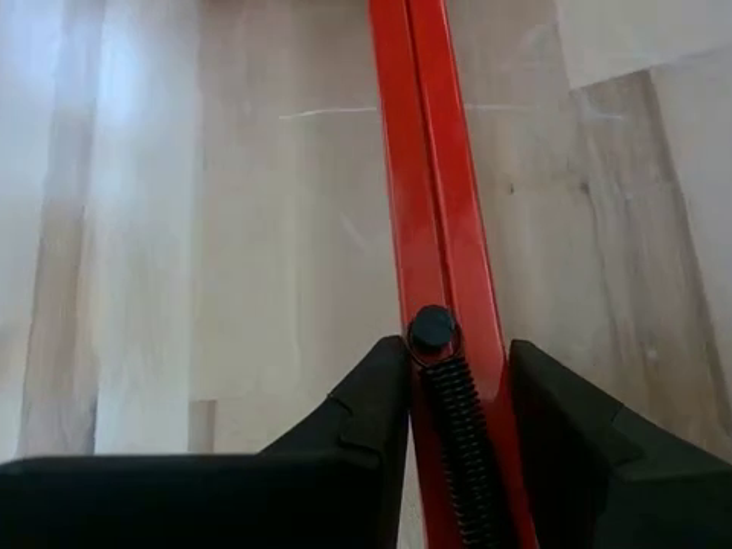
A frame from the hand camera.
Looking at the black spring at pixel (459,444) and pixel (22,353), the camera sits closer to the black spring at pixel (459,444).
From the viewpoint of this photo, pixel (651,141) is 113 millimeters away.
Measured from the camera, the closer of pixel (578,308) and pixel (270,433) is pixel (578,308).
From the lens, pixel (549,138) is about 125 millimeters away.
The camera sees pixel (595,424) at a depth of 65 millimeters.
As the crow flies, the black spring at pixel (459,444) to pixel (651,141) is 86 millimeters.
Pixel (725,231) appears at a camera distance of 102 millimeters.
